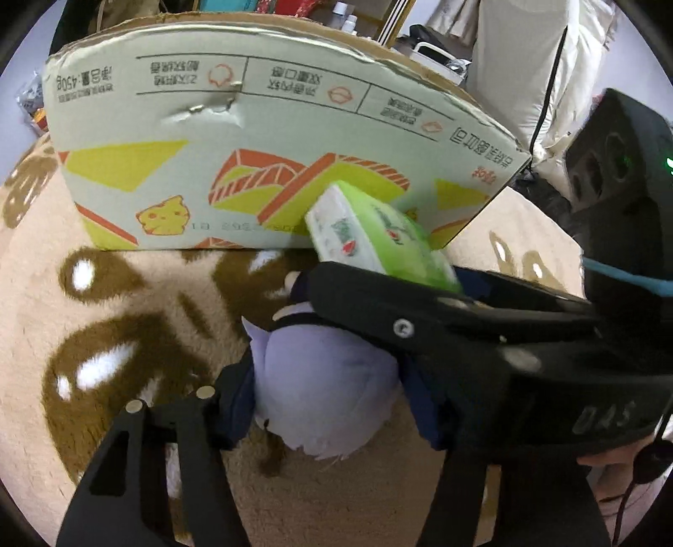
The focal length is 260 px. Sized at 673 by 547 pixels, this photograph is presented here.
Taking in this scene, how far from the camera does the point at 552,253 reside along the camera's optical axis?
331mm

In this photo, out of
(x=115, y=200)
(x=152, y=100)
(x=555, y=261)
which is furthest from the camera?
(x=555, y=261)

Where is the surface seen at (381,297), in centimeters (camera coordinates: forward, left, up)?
(7.0, -1.3, -0.6)

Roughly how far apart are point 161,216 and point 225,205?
3.2 centimetres

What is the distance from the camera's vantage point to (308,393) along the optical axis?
0.266 feet

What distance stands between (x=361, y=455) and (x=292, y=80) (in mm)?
160

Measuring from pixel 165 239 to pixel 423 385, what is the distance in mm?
131

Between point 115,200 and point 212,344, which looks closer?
point 115,200

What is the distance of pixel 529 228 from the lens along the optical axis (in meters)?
0.34

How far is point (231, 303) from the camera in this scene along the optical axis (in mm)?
125

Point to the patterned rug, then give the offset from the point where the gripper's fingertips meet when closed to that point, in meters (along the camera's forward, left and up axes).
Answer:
(125, 303), offset (-0.031, 0.104, 0.020)

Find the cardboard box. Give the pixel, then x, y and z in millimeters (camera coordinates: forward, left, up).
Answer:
(261, 139), at (80, 25, 47)

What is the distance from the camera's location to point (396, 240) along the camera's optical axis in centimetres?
9.9

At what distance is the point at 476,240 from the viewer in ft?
0.79

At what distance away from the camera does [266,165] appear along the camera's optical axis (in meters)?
0.09

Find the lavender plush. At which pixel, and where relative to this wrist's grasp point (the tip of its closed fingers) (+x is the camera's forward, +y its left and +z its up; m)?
[324, 391], offset (-0.049, 0.003, -0.004)

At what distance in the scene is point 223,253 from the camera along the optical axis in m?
0.14

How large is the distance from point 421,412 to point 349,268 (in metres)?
0.05

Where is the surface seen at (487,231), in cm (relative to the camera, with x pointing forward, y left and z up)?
(26.3, -18.2, 5.1)

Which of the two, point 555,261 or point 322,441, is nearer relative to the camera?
point 322,441
